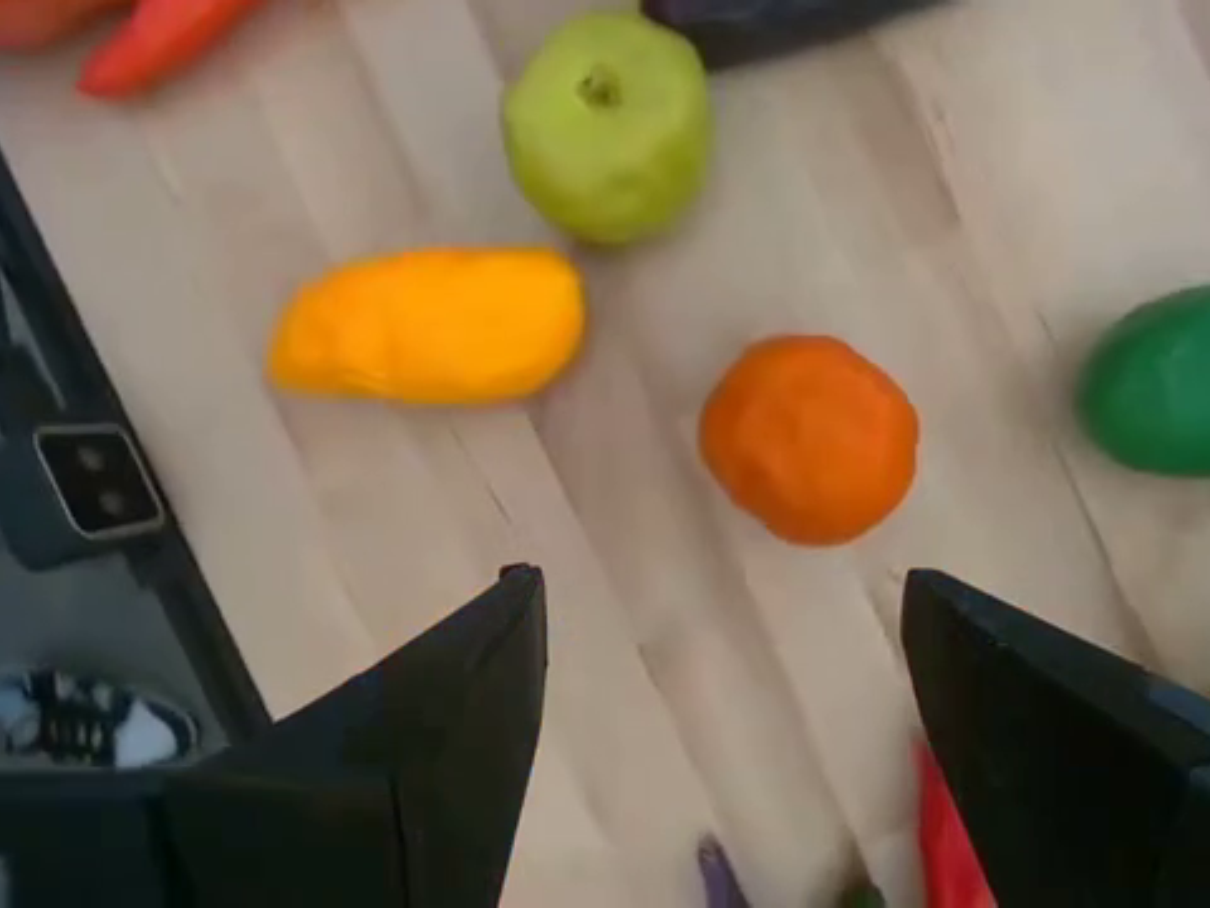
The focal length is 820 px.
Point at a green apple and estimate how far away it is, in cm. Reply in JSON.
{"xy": [606, 102], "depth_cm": 26.3}
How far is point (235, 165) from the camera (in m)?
0.326
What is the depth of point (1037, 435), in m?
0.322
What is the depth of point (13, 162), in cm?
32.8
